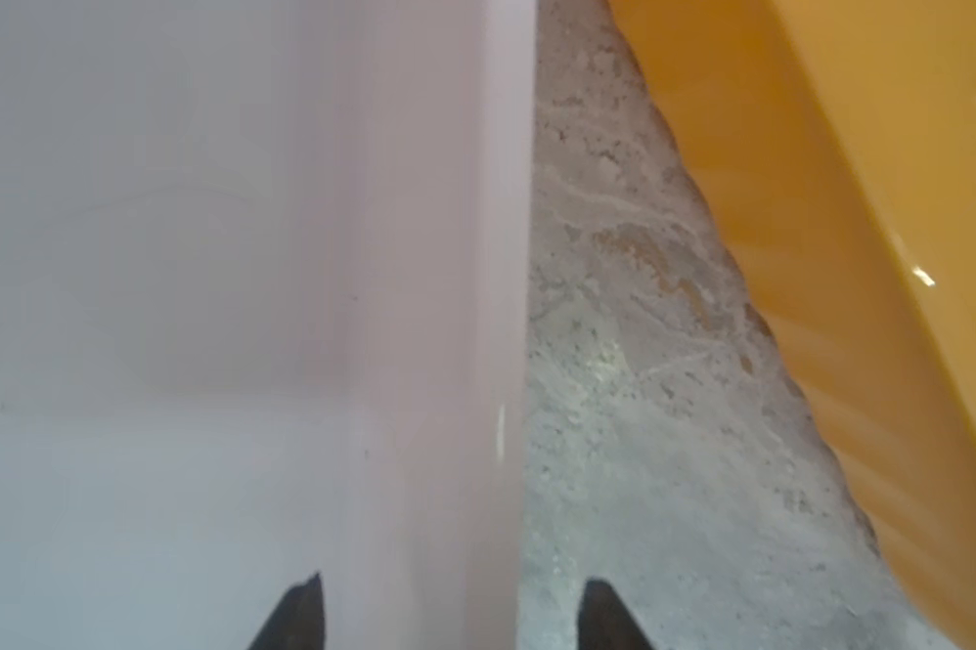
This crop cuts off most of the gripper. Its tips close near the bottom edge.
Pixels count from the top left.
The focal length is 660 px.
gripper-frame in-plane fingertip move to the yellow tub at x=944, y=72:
right 11.1 cm / up 5.3 cm
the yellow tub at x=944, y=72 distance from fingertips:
14.9 cm
